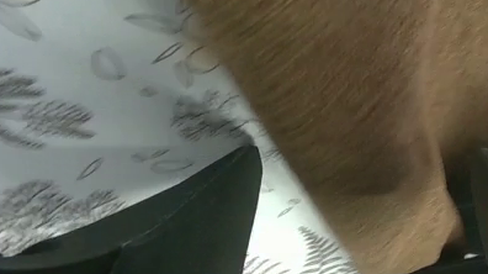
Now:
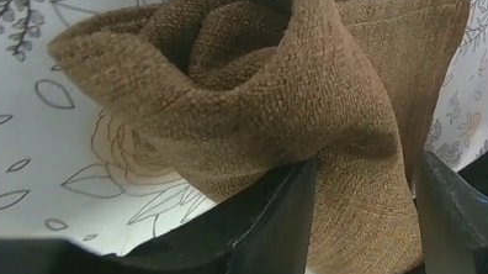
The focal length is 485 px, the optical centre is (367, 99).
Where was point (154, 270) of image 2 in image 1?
on the gripper
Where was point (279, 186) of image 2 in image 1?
on the gripper
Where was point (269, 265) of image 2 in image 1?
on the gripper
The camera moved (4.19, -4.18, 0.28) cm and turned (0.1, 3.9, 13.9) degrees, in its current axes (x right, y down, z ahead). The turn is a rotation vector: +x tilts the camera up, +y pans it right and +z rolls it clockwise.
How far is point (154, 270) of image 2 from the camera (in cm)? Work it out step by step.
In image 1: it moves with the camera, so can't triangulate
Estimated depth ~ 4.2 cm
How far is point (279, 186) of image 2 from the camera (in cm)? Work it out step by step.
In image 1: it moves with the camera, so can't triangulate
Estimated depth ~ 10.7 cm
